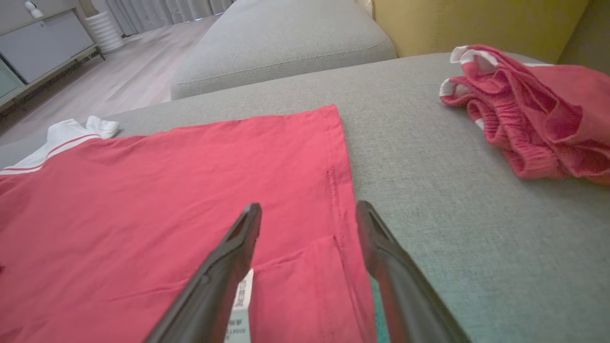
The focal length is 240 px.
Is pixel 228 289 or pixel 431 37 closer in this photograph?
pixel 228 289

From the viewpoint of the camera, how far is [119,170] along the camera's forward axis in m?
0.228

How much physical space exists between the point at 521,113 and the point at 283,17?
688mm

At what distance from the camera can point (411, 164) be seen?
185 mm

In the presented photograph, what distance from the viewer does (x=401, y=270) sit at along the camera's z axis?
0.070 meters

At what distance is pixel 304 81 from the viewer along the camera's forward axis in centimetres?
33.0

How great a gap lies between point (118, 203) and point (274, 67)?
433 mm

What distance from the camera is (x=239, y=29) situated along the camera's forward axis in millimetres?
637

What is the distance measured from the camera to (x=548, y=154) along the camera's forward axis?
0.472 ft

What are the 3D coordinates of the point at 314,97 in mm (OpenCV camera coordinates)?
(11, -110, 280)

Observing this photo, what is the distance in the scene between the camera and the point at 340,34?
52.3 centimetres

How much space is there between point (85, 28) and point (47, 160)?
10.223ft

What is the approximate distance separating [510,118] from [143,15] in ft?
14.186

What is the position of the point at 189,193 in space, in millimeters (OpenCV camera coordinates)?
(-96, 3, 195)

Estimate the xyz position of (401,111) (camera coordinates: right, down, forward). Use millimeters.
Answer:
(98, -79, 235)

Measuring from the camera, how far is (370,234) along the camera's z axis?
8.6 centimetres

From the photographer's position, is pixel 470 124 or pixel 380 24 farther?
pixel 380 24

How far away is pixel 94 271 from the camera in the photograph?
0.156 metres

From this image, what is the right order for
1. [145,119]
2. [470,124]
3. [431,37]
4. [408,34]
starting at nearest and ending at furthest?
[470,124]
[145,119]
[431,37]
[408,34]

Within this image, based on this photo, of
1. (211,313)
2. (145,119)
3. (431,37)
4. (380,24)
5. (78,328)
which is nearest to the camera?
(211,313)

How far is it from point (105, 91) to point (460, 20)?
85.31 inches

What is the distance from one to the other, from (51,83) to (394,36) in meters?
3.144

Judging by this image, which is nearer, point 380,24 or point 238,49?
point 238,49
